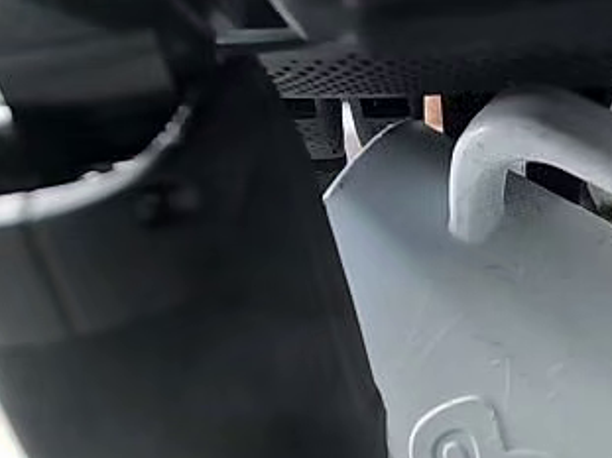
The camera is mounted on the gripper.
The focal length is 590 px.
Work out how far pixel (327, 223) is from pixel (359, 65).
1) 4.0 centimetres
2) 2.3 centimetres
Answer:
2) 2.3 centimetres
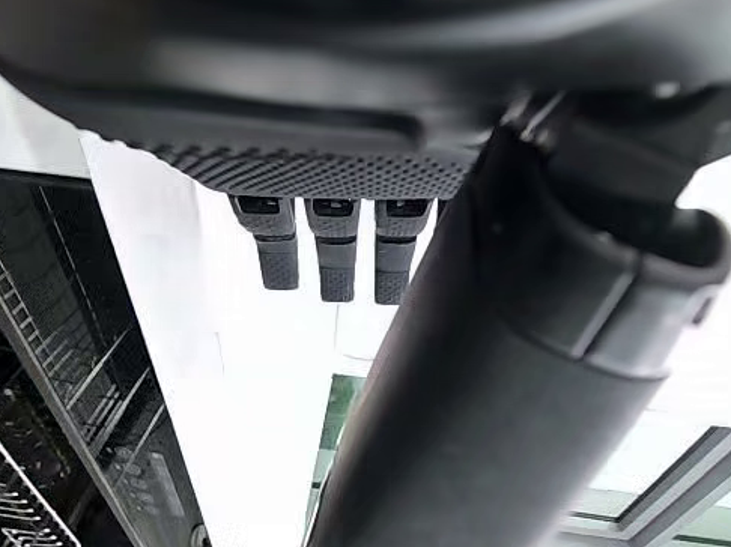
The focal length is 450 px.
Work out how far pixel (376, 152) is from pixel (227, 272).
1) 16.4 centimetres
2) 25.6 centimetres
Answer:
1) 16.4 centimetres
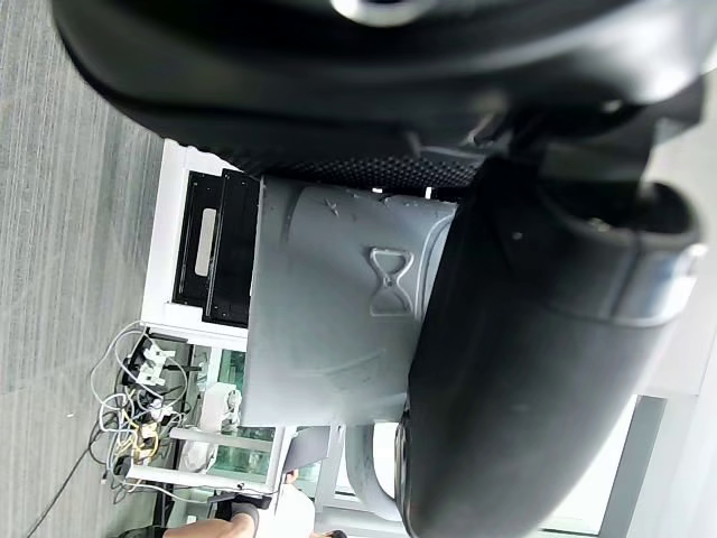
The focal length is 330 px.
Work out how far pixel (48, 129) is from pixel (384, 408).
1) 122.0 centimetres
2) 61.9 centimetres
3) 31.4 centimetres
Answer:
1) 122.0 centimetres
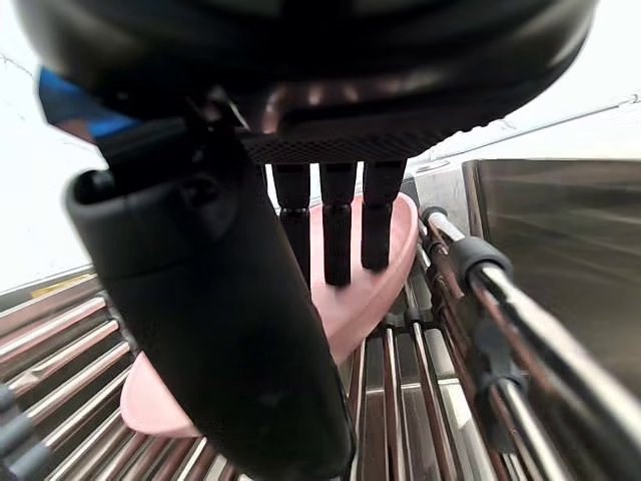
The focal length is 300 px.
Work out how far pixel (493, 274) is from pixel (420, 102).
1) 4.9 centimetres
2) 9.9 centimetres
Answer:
1) 4.9 centimetres
